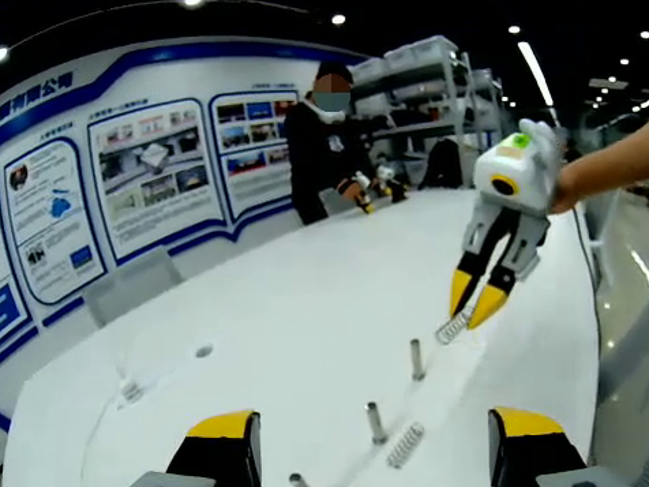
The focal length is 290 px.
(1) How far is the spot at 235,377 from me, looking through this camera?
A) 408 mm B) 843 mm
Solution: A) 408 mm
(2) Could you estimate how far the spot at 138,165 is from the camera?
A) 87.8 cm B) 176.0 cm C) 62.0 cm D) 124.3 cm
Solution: B) 176.0 cm
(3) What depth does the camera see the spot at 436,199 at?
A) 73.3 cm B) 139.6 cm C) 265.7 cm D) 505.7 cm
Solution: B) 139.6 cm
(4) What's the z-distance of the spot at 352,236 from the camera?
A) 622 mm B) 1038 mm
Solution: B) 1038 mm
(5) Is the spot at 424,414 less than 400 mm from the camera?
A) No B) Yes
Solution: B) Yes
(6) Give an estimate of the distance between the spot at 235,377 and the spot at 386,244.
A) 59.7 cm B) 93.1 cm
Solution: A) 59.7 cm
